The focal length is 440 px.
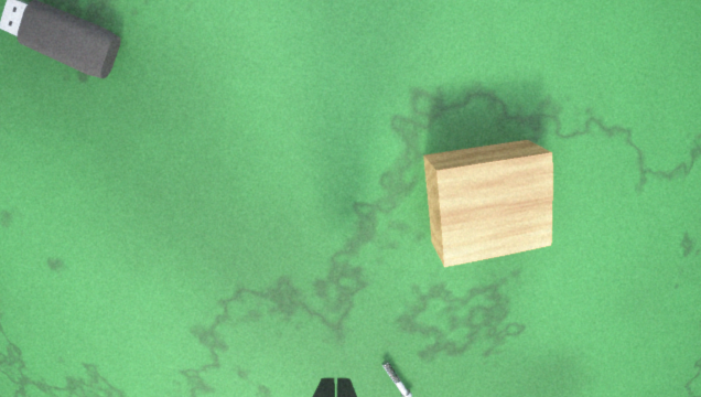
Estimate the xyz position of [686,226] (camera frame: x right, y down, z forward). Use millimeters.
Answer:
(155, 15, 163)

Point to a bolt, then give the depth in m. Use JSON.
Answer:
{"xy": [397, 381], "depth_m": 0.174}

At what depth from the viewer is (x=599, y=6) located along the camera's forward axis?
0.427 ft

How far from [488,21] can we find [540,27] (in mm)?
19

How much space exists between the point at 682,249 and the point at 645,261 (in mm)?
25

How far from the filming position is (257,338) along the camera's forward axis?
168 millimetres

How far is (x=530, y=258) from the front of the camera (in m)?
0.162

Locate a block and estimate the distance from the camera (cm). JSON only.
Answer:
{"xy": [489, 201], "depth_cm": 13.2}

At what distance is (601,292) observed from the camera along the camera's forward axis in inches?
6.70

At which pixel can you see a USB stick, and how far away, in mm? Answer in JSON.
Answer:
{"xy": [62, 35], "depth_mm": 117}

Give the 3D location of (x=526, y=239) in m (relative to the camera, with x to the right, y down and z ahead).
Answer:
(0.058, 0.014, 0.137)

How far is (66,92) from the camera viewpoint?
132mm

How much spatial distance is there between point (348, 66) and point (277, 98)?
0.025 meters

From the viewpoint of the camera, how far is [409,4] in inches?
5.09

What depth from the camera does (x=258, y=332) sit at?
0.547 feet

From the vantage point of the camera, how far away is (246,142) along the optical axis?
14.2cm
